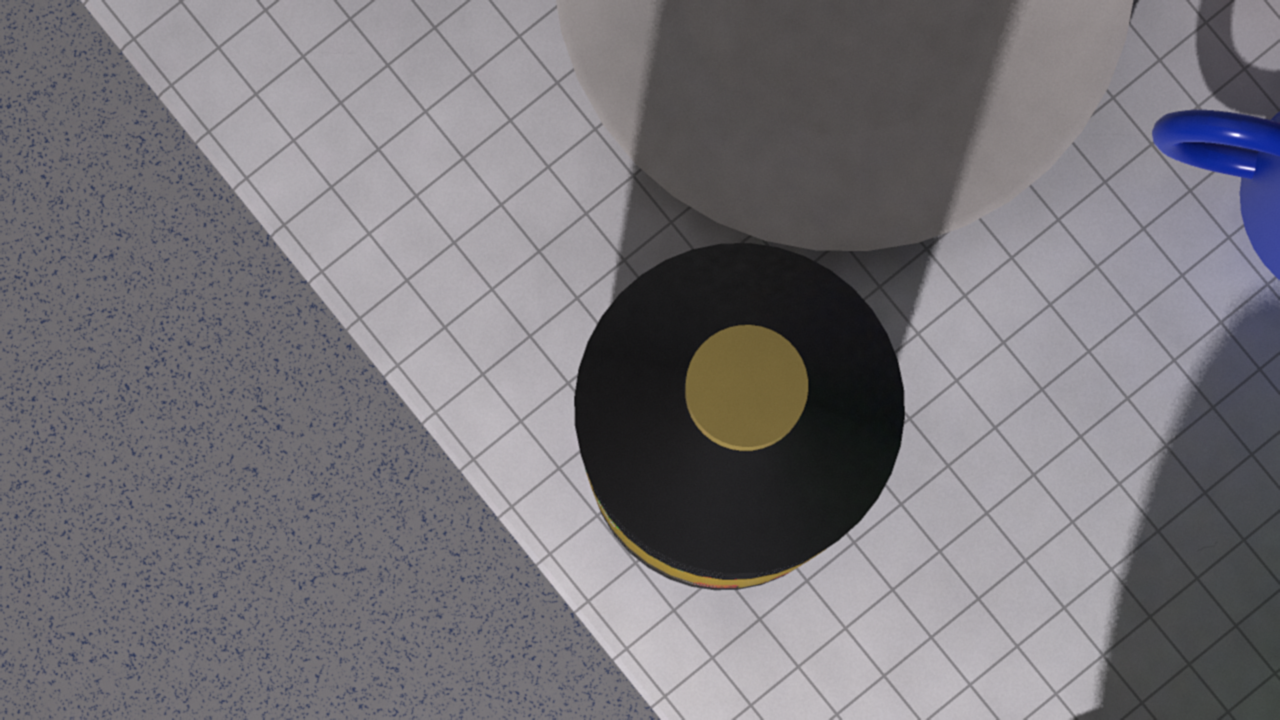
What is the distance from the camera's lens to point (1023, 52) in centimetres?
125.3

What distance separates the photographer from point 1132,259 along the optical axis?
1257 mm

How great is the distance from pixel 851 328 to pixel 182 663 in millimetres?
1212

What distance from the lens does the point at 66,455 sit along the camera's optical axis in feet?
7.124

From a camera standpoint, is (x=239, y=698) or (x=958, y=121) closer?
(x=958, y=121)

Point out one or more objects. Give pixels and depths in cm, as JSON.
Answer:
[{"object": "bottle", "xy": [737, 414], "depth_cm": 94.2}]

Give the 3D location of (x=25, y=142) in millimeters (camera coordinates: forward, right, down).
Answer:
(2186, -349, -124)

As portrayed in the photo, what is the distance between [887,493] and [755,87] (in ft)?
0.457

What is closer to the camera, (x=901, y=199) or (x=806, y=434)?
(x=806, y=434)

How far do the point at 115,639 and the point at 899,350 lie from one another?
3.273 ft

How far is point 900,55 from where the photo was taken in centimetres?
125.8

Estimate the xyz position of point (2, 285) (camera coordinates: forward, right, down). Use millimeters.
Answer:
(2179, -361, -42)

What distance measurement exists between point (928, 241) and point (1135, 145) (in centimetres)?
7.5

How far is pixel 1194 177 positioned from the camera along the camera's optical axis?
1.259 meters

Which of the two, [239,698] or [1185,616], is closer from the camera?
[1185,616]

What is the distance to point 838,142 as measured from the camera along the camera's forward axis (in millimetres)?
1255

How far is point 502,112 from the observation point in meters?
1.261

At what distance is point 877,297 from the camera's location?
1256mm
